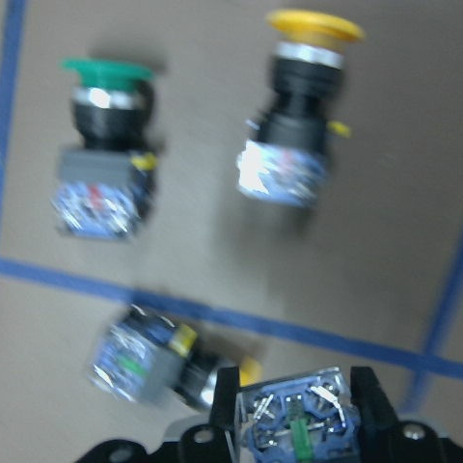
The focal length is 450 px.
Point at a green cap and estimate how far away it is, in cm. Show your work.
Location: (105, 74)
Endpoints: (104, 88), (108, 60)
Apparent span = √((108 - 104)² + (88 - 60)²) = 28 px
Real span ≈ 1.1 cm
Depth = focal length × real span / apparent span = 450 × 1.1 / 28 = 17.7 cm
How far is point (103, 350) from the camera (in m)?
0.216
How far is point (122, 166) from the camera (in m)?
0.192
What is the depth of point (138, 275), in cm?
23.5
